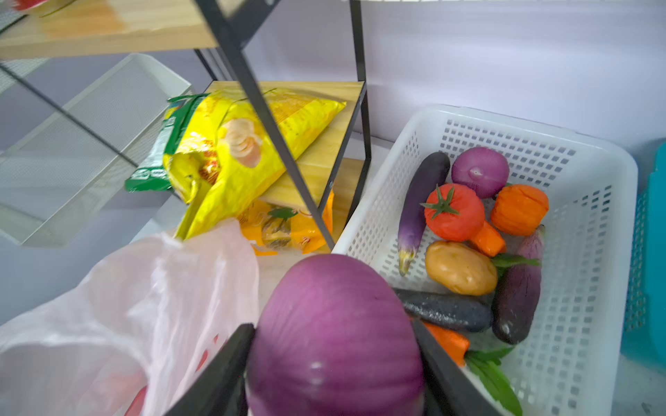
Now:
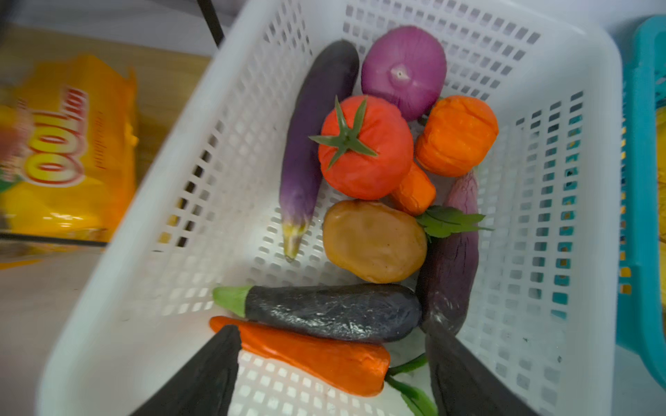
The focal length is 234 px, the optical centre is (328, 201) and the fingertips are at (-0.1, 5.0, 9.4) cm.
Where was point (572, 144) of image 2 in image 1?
[603, 217]
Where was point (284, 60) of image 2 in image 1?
[407, 162]
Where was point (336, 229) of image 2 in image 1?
[434, 255]
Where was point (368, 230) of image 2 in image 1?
[454, 257]
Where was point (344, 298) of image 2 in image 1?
[438, 297]
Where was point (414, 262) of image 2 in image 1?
[487, 283]
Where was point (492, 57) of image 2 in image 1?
[545, 161]
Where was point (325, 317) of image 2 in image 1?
[426, 305]
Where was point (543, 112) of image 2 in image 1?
[589, 196]
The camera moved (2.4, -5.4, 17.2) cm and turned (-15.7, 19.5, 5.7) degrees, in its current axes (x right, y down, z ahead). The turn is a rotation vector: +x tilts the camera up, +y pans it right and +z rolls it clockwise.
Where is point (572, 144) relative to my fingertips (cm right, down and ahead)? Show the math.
In image 1: (603, 217)
Lens distortion: small
Without the rotation = (603, 217) rotated by (15.7, -19.5, -5.7) degrees = (466, 138)
Shift in x = 466 - 572 = -106 px
Pixels from centre = 466 - 328 = 138 px
Depth = (focal length * move right - pixels from centre * move ahead) / shift = (234 * 2.4 - 138 * 17.2) / (-106) = (561.6 - 2373.6) / (-106) = -1812 / (-106) = 17.1 cm
Right of the camera ~ 17.9 cm
Down from the camera ~ -3.9 cm
From the fingertips = (right, down, depth) - fingertips = (17.9, -3.9, 17.1) - (-0.1, 5.0, 9.4) = (18.0, -8.9, 7.7) cm
Between the fingers? no
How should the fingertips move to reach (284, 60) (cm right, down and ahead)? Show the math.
In image 1: (407, 162)
Lens distortion: small
Without the rotation = (407, 162) rotated by (15.7, -19.5, -5.7) degrees = (320, 91)
Shift in x = 320 - 284 = 36 px
Pixels from centre = 320 - 328 = -8 px
Depth = (focal length * move right - pixels from centre * move ahead) / shift = (234 * 2.4 - (-8) * 17.2) / 36 = (561.6 - (-137.6)) / 36 = 699.2 / 36 = 19.4 cm
Right of the camera ~ -3.7 cm
Down from the camera ~ -11.0 cm
From the fingertips = (right, down, depth) - fingertips = (-3.7, -11.0, 19.4) - (-0.1, 5.0, 9.4) = (-3.6, -16.0, 10.0) cm
Between the fingers? no
